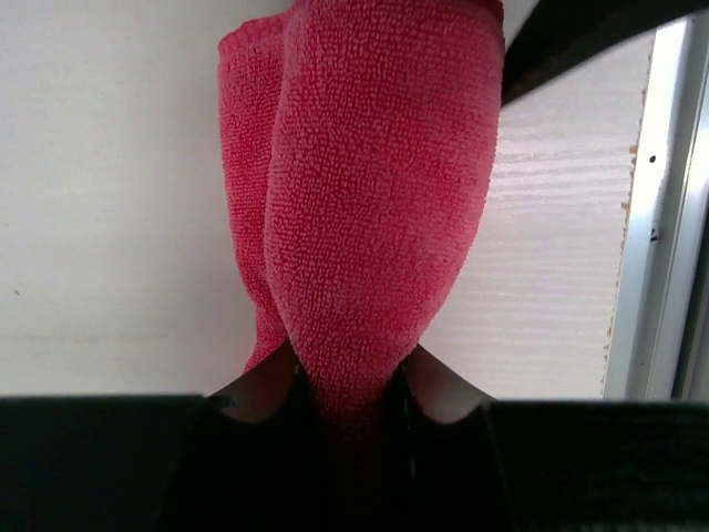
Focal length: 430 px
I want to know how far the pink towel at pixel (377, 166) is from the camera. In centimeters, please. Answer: Roughly 8.9 cm from the viewpoint.
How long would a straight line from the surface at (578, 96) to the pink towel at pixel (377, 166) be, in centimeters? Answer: Looks like 8.9 cm.
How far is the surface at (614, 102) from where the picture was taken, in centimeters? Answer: Estimated at 13.7 cm.
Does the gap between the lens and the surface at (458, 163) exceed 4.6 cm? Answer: Yes.
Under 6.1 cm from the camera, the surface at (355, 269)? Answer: No.
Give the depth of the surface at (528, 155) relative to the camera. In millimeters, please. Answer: Somewhere near 143 mm.
